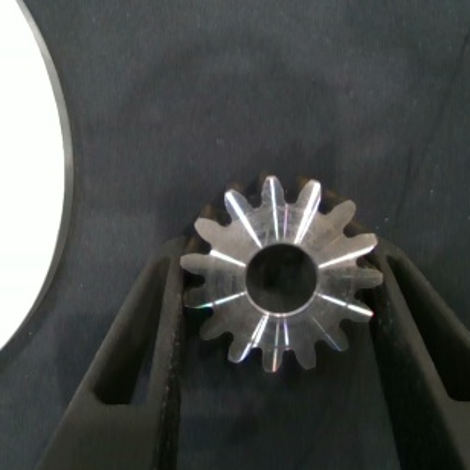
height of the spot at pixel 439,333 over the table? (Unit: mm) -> It's 36mm up.
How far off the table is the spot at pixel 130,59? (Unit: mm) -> Its height is 0mm.
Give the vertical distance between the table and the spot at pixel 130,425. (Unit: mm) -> Its height is 59mm.
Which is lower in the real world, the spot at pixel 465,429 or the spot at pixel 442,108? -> The spot at pixel 442,108 is lower.
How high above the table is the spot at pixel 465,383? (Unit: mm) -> Its height is 45mm.
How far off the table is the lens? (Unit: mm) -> It's 123mm up.
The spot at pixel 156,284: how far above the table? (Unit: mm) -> Its height is 22mm.
